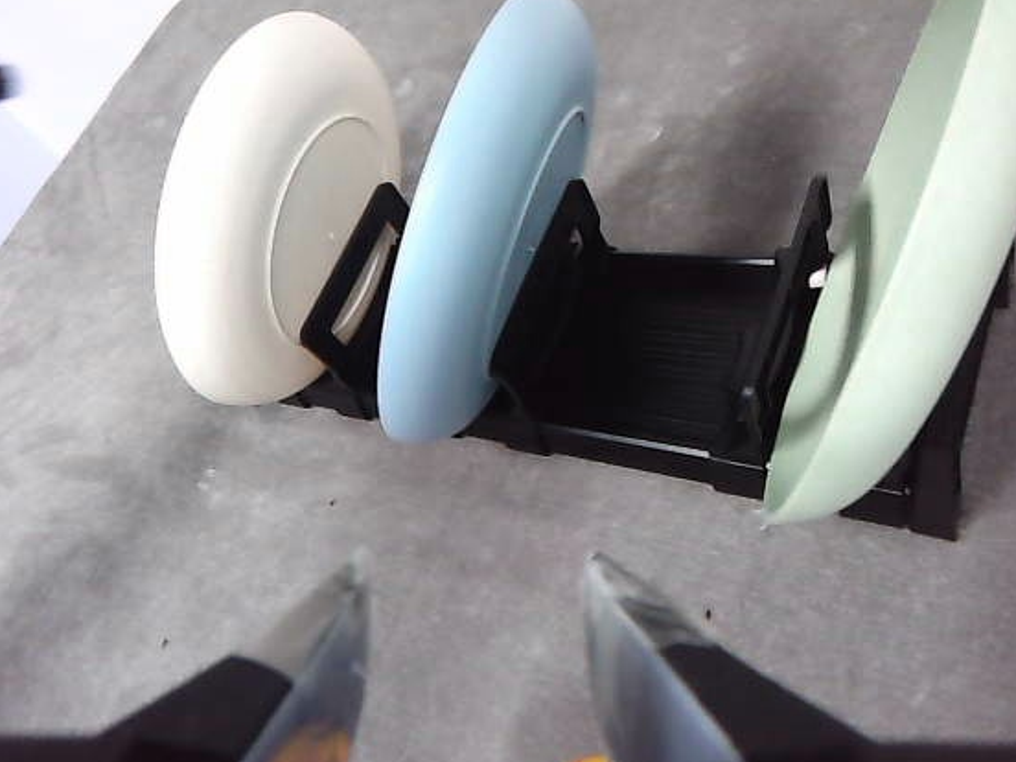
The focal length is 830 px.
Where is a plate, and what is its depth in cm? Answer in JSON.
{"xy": [288, 144], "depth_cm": 36.6}
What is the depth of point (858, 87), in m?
0.441
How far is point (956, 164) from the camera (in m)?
0.182
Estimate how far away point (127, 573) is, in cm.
51.0
